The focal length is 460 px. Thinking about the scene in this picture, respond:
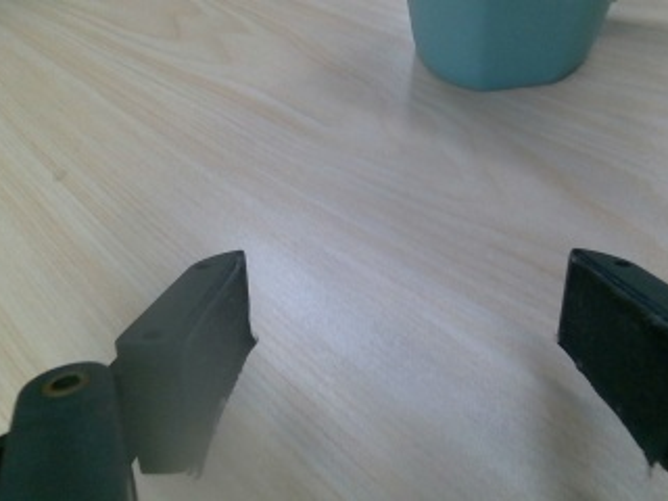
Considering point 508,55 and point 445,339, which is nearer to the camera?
point 445,339

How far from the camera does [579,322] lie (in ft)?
0.284

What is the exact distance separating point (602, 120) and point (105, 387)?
0.169 m

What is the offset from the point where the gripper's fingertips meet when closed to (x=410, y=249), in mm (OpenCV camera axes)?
(8, -7, 30)

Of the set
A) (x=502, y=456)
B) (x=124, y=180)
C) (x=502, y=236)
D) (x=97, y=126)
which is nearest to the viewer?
(x=502, y=456)

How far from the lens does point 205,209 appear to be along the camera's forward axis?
0.551ft

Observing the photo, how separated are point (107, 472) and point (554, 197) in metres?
0.138

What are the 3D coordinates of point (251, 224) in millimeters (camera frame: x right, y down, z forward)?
(-28, -9, 160)

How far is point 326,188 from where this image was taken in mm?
162

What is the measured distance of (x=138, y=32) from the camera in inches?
9.74

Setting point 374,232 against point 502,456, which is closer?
point 502,456

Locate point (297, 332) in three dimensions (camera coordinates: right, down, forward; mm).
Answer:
(-10, 24, 135)

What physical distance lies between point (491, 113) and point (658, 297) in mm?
113

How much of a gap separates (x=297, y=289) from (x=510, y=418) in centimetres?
7.1

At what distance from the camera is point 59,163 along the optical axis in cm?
19.9

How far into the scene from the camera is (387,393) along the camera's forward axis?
4.71 inches

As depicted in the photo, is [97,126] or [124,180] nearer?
[124,180]

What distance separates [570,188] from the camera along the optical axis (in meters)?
0.142

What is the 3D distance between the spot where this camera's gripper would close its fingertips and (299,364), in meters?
0.041

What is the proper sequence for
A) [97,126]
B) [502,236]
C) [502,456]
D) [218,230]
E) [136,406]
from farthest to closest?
1. [97,126]
2. [218,230]
3. [502,236]
4. [502,456]
5. [136,406]

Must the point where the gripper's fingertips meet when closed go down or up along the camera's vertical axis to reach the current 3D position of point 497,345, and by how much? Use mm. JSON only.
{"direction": "down", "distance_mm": 19}

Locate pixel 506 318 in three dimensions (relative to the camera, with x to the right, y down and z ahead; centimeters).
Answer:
(4.8, 1.9, 12.3)

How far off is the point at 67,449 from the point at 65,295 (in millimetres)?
123

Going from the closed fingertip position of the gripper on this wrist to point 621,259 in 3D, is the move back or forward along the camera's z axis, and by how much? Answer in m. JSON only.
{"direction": "back", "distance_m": 0.028}

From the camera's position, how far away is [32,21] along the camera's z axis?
27.8 cm

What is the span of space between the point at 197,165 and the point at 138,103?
57 millimetres

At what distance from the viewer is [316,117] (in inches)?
7.22
